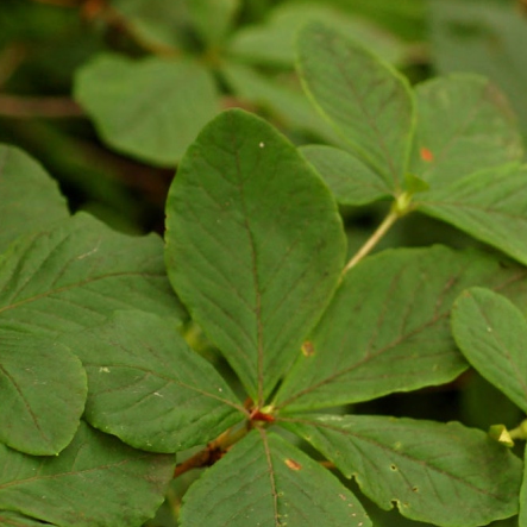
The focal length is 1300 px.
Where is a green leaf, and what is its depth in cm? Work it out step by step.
Pixel: (252, 245)
Endpoints: (233, 110), (267, 397)
Size in the image = √((267 - 233)² + (397 - 110)²) = 289 px
True size ≈ 5.6 cm
Depth = focal length × true size / size in the image = 1300 × 5.6 / 289 = 25.2 cm
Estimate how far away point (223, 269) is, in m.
0.25
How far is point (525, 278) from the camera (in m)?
0.27
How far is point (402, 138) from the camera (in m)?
0.28
